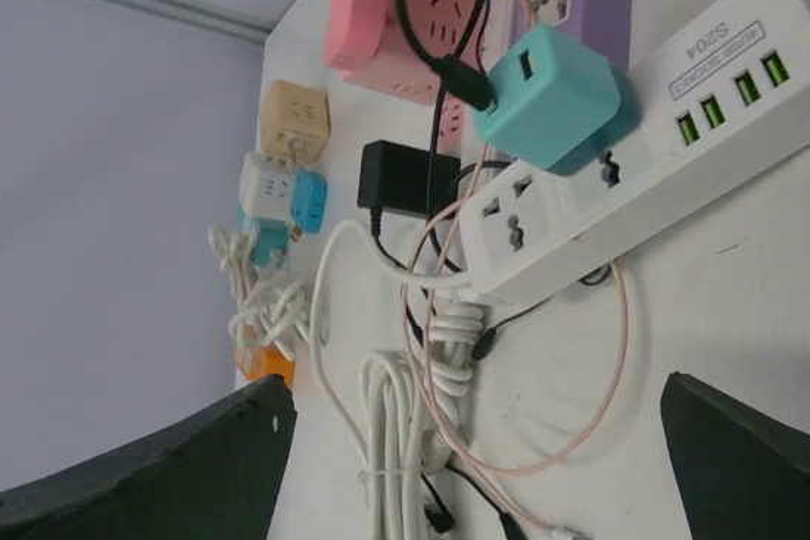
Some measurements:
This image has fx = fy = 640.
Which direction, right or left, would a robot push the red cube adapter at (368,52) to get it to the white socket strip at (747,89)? right
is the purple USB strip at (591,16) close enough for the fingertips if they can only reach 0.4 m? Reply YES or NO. YES
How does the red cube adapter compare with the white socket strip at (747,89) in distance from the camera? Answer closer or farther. farther
